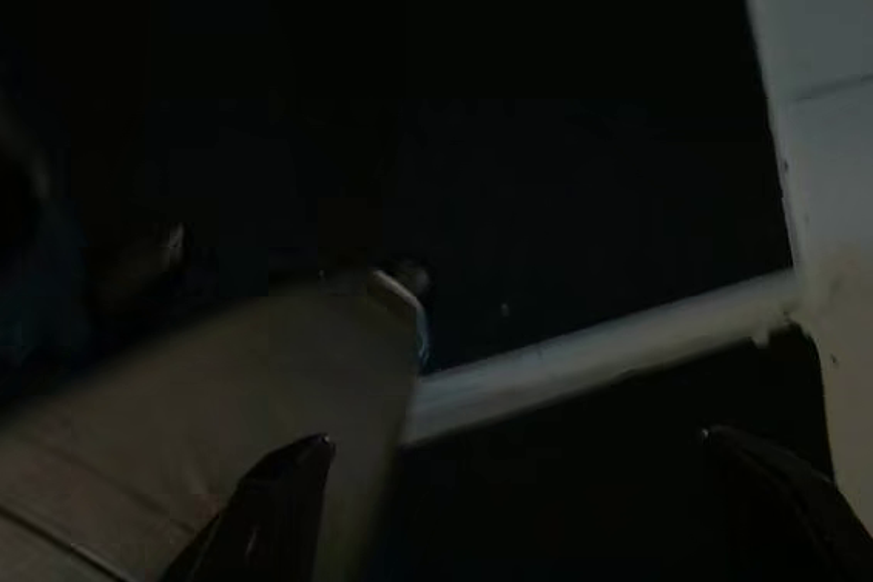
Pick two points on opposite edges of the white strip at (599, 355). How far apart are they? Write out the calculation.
True size: about 5.6 cm
Endpoints: (591, 328), (607, 381)
Size in the image = sqrt((607 - 591)^2 + (381 - 328)^2) = 55 px
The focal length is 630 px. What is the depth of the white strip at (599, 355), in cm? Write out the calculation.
Depth = focal length * true size / size in the image = 630 * 5.6 / 55 = 64.1 cm
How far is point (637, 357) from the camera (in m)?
0.628
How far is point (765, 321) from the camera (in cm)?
63.6
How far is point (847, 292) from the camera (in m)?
0.654
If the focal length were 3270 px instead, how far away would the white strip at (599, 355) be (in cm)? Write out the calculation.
Depth = focal length * true size / size in the image = 3270 * 5.6 / 55 = 332.9 cm
